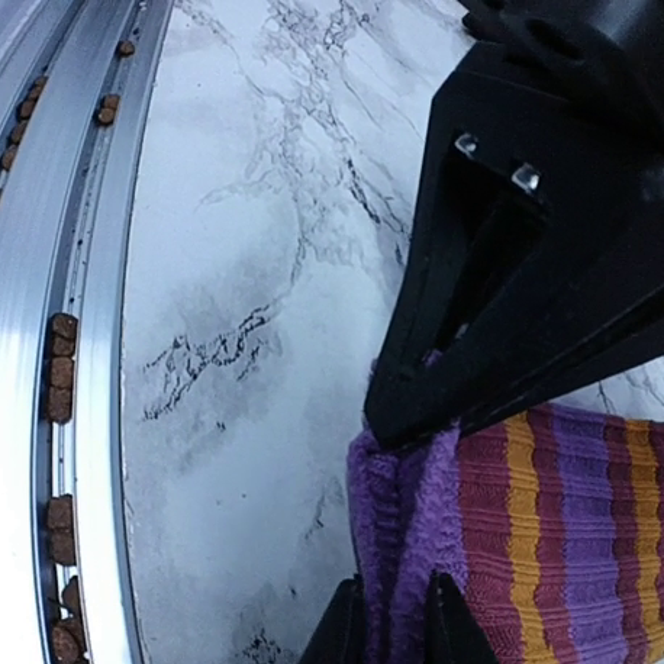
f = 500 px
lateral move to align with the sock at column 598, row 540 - 2 inches right
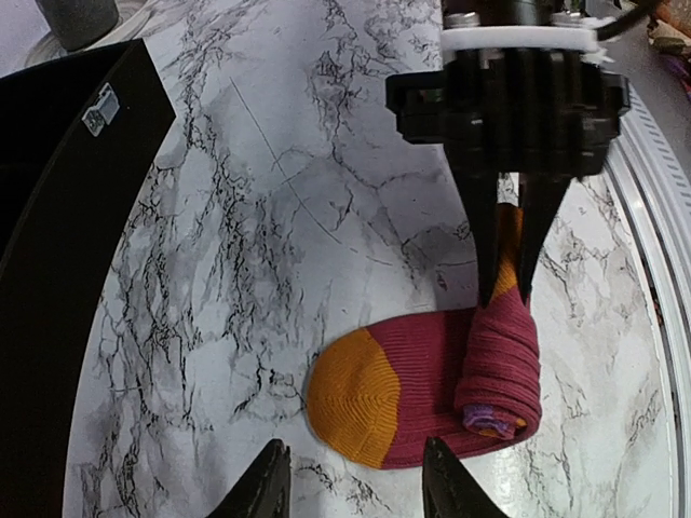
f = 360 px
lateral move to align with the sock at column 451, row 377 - 2 inches right
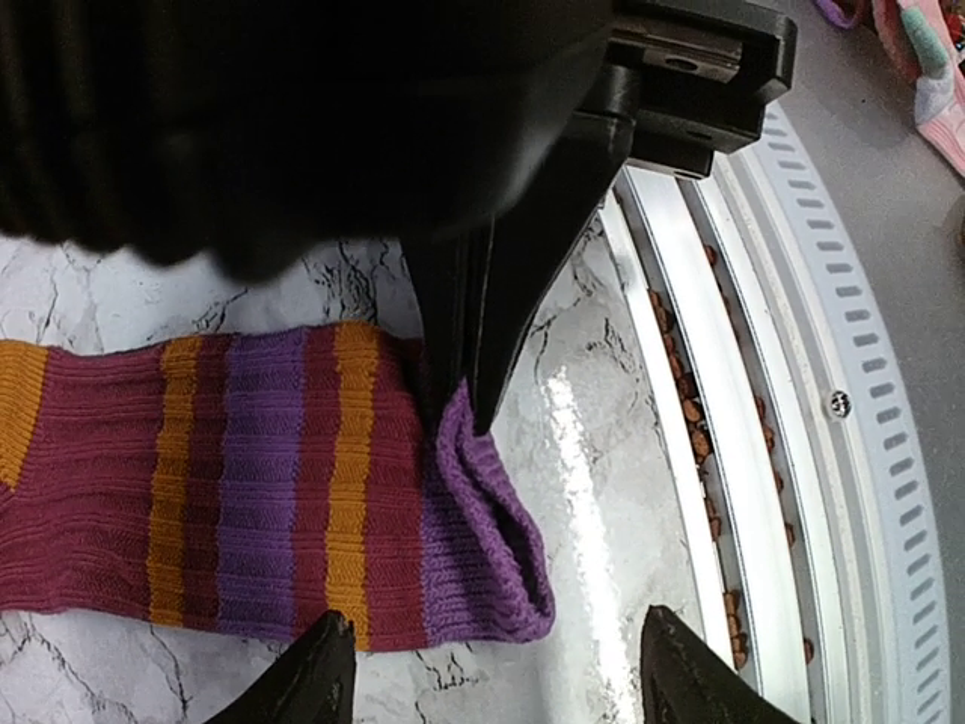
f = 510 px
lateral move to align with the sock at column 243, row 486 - 3 inches left
